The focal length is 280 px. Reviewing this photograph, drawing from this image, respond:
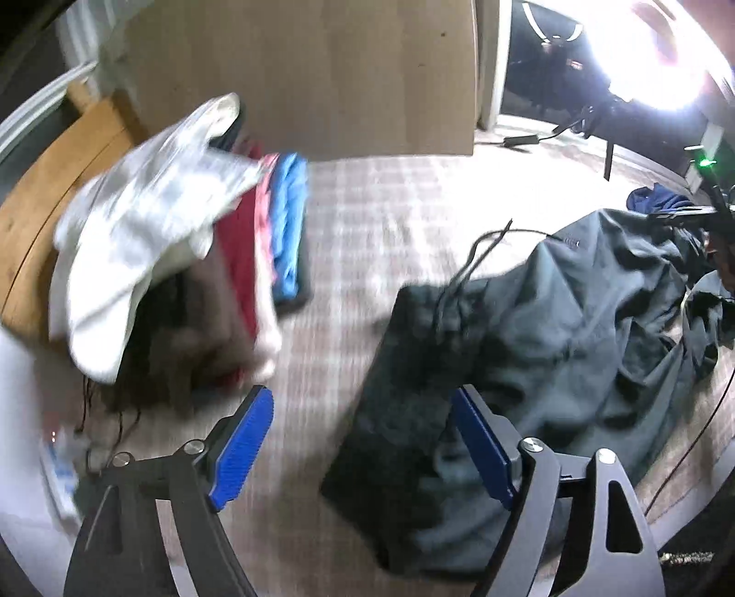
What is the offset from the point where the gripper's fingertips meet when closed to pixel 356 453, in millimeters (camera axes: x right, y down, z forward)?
(-6, 83, 80)

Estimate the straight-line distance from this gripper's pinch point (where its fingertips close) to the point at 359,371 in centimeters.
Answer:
12.7

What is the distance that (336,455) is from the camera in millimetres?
217

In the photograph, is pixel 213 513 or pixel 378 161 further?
pixel 378 161

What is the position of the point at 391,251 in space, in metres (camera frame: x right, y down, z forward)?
(0.031, -0.069, 0.327)

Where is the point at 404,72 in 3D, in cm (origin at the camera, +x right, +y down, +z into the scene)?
(5.6, -32.9, 28.3)

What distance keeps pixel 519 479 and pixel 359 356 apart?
0.698 feet

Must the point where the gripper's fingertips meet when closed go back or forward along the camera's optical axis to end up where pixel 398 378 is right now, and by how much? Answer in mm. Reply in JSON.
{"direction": "forward", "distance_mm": 109}

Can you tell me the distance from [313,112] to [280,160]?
0.10m

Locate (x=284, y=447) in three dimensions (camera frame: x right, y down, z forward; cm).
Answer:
(-7.3, 12.5, 22.8)

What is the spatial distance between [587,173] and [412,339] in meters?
0.55

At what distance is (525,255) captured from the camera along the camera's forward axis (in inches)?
12.41

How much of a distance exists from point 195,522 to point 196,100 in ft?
1.70

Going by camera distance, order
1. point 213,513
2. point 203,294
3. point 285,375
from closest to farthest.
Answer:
1. point 213,513
2. point 203,294
3. point 285,375

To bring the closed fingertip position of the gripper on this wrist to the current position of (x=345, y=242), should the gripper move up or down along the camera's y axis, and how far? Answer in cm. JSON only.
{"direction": "up", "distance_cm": 11.8}

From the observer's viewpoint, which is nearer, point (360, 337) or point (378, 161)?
point (360, 337)

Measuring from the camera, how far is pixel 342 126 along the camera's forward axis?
0.36 m

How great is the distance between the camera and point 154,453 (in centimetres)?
23.1

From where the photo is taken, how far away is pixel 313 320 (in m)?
0.29

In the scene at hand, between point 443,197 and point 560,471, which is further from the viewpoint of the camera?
point 443,197

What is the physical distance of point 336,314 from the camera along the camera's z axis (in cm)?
28.8

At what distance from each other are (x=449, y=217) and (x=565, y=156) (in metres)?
0.39

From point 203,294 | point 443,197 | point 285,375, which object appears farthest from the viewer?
point 443,197

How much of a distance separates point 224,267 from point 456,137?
375mm

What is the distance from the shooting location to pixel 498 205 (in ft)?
1.18

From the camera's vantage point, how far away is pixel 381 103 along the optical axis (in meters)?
0.33

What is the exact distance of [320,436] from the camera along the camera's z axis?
230 millimetres
